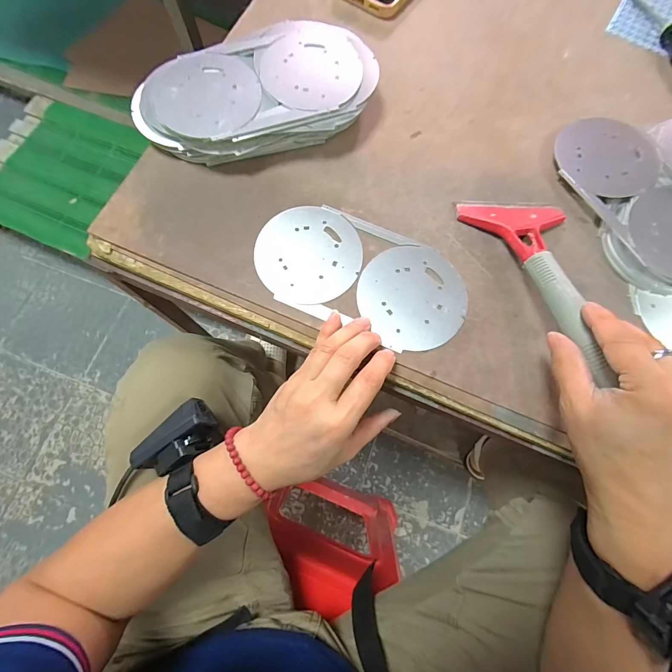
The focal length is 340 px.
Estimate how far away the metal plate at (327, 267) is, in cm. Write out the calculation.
Endpoints: (258, 233), (463, 322)
Physical size ≈ 19.8 cm
Size in pixels = √((463 − 258)² + (322 − 233)²) = 223 px
Depth = focal length × physical size / size in pixels = 340 × 19.8 / 223 = 30.2 cm
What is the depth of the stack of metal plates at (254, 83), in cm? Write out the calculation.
Endpoints: (142, 135), (375, 57)
Physical size ≈ 23.7 cm
Size in pixels = √((375 − 142)² + (135 − 57)²) = 246 px
Depth = focal length × physical size / size in pixels = 340 × 23.7 / 246 = 32.8 cm
